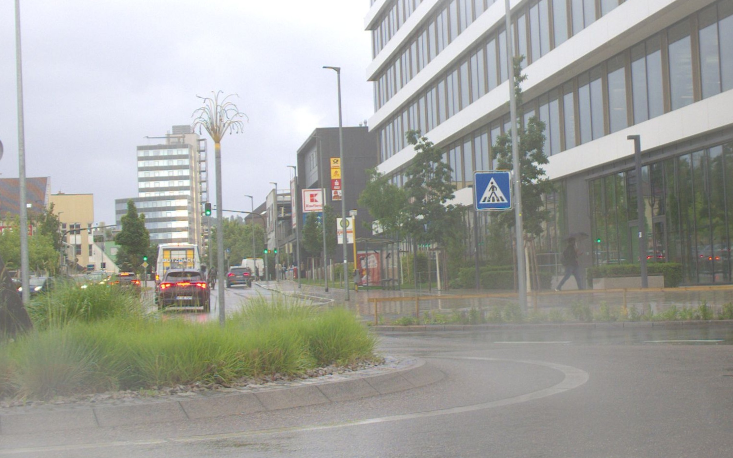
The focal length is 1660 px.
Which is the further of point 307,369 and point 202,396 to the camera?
point 307,369

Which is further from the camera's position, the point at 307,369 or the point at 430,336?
the point at 430,336

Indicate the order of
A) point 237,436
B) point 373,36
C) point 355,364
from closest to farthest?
point 237,436 < point 355,364 < point 373,36

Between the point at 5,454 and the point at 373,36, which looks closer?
the point at 5,454

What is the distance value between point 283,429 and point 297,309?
6.43 metres

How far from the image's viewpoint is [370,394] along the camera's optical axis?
50.4ft

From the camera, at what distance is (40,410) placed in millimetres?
13985

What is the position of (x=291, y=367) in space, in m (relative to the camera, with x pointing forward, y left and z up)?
(15.76, 0.71, -1.30)

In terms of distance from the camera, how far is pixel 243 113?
17872 mm

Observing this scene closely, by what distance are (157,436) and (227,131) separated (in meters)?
5.49

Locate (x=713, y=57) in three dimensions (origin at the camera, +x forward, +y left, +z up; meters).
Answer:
(56.79, -11.89, 5.83)

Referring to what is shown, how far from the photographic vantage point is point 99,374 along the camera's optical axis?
48.1 ft

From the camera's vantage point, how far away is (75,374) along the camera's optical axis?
47.6 ft

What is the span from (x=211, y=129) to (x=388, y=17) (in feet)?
55.5

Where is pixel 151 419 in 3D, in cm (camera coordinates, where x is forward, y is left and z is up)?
(1383, 178, -157)

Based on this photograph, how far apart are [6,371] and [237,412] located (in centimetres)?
211

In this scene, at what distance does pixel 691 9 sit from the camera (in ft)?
184

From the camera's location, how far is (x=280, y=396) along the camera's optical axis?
14745mm

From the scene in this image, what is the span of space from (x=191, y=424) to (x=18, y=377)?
5.84 ft

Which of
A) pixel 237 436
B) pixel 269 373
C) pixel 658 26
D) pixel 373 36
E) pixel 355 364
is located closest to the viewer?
pixel 237 436

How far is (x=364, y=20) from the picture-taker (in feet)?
112

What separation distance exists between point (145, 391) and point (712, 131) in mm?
43227

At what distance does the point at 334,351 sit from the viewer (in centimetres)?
1733
